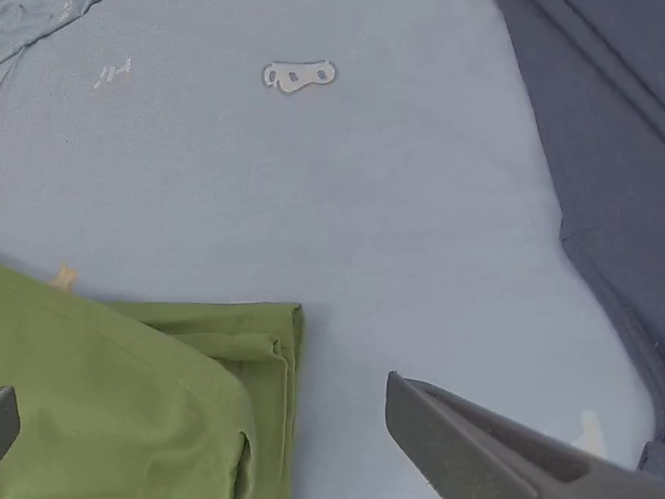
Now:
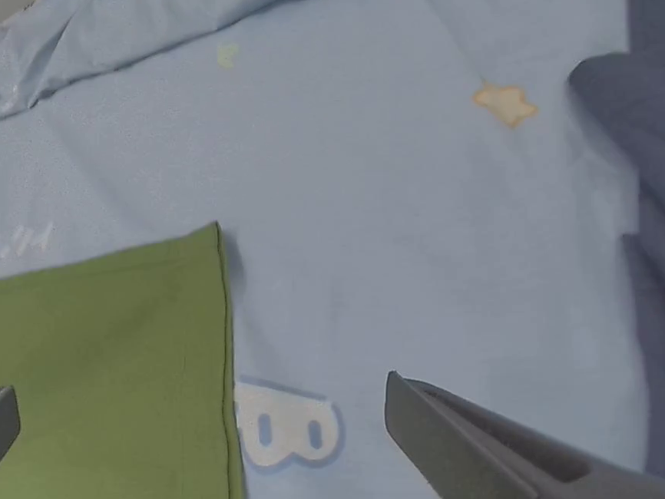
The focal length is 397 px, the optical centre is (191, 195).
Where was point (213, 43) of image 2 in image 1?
out of view
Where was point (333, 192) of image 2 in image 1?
out of view
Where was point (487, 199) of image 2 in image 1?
out of view
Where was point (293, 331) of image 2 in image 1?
[301, 40]
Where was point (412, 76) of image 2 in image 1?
out of view
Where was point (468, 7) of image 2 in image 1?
out of view
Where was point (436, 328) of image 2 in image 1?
[377, 16]
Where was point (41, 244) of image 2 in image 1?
[125, 69]
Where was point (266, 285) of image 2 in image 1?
[282, 28]
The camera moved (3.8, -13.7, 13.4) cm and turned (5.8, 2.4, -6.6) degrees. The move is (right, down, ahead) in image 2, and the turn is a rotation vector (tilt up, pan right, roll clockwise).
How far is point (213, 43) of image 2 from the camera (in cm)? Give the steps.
Same point in image 1: out of view, so can't triangulate
Depth by eye ≈ 36.3 cm
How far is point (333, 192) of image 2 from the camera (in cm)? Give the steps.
Same point in image 1: out of view, so can't triangulate
Depth by eye ≈ 19.8 cm
